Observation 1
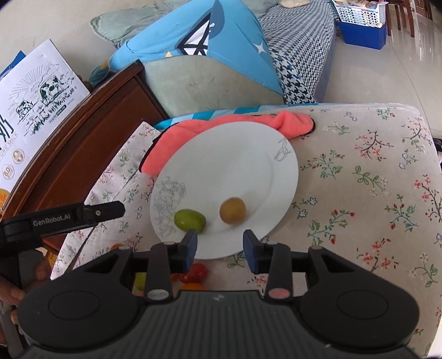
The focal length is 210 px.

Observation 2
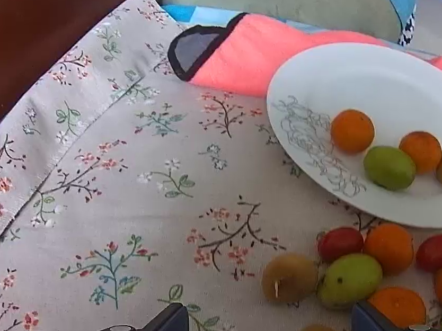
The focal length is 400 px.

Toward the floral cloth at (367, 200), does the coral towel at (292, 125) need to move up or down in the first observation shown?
down

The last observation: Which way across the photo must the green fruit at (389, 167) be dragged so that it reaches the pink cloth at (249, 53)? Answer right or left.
left

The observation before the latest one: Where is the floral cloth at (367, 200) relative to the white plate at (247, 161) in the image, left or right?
right

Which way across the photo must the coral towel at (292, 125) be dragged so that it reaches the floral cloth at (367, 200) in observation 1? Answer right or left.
right

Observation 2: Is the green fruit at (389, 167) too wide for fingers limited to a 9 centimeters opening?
no

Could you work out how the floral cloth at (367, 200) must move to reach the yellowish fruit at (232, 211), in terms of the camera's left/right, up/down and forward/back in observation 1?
left: 14.1 centimeters, down: 1.1 centimeters and forward: 3.4 centimeters

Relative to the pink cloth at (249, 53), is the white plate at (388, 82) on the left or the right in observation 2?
right

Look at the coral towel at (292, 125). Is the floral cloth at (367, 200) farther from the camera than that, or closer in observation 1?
closer

